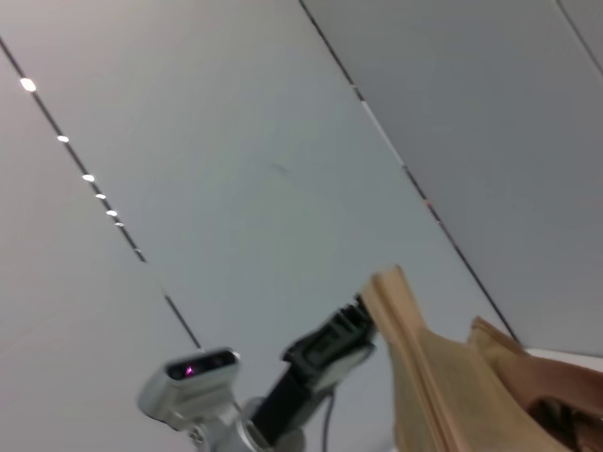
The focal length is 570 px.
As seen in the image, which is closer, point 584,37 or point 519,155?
point 584,37

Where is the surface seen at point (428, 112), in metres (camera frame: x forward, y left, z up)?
(0.813, -0.171, 0.164)

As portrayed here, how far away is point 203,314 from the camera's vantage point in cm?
81.8

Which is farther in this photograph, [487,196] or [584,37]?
[487,196]

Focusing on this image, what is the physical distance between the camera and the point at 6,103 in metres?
0.797

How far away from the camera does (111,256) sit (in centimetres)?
80.1

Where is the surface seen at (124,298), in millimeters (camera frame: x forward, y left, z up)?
(796, 255, -99)

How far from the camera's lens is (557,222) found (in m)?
0.681

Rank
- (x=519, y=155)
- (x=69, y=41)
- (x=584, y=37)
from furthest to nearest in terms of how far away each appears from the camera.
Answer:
(x=69, y=41) → (x=519, y=155) → (x=584, y=37)

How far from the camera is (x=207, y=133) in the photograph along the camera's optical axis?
2.826 ft

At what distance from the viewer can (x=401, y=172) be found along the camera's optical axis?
92.9cm

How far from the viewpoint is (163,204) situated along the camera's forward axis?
82.9 centimetres

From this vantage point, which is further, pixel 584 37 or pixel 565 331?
pixel 565 331

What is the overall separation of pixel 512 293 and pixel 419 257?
148 millimetres

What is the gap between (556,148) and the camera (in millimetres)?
638

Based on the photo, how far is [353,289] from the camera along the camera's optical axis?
34.53 inches

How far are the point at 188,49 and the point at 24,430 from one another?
1.908 ft

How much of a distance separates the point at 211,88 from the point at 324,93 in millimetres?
180

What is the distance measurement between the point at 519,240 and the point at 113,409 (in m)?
0.587

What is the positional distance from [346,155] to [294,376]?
59.2cm

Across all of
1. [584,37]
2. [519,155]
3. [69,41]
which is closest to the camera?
[584,37]

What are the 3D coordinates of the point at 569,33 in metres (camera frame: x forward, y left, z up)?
(0.572, -0.260, 0.193)

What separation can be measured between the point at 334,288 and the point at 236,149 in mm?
260
